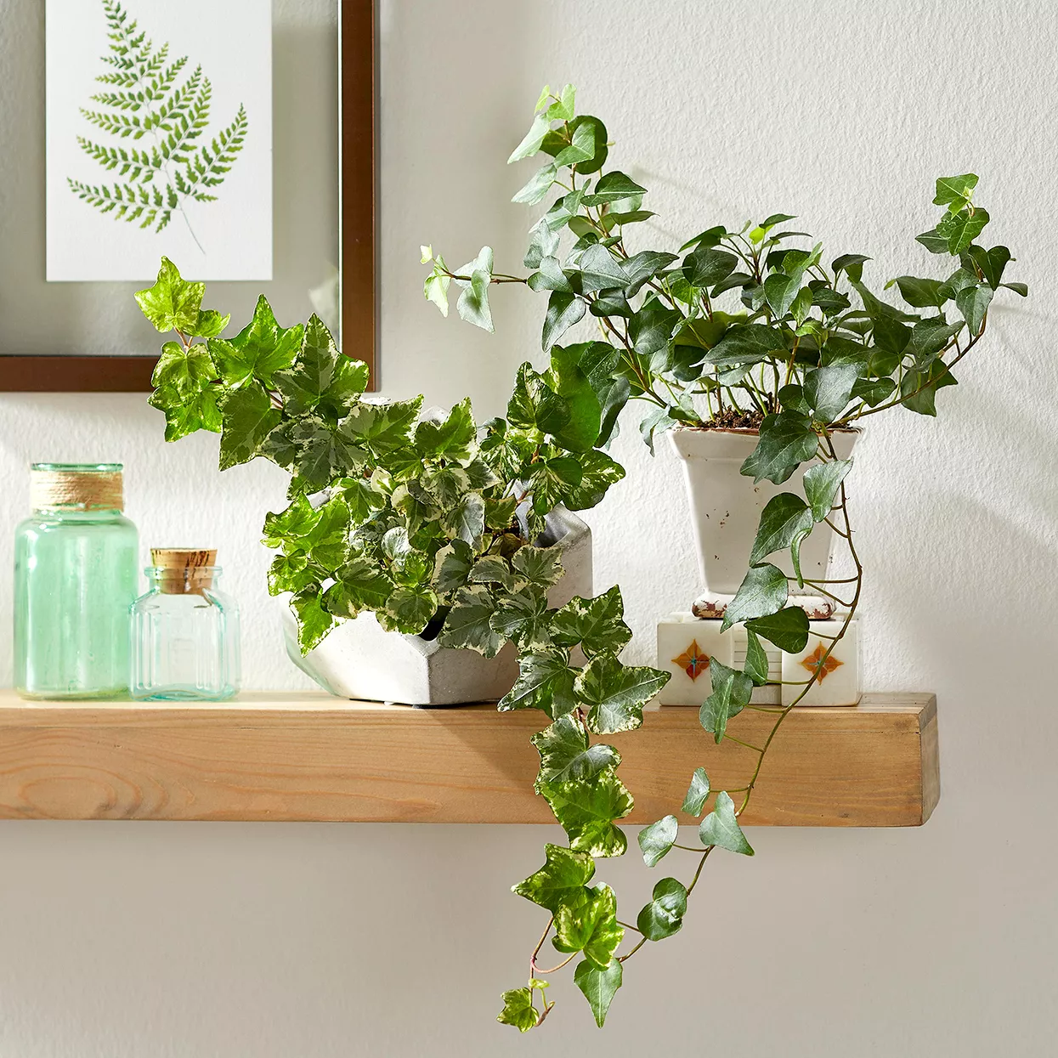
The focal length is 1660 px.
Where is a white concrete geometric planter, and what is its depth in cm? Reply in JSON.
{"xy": [423, 659], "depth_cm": 97.3}
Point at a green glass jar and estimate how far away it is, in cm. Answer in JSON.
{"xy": [76, 584], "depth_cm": 104.8}
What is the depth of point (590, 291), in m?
0.948
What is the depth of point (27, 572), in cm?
105.1
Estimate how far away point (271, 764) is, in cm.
98.7
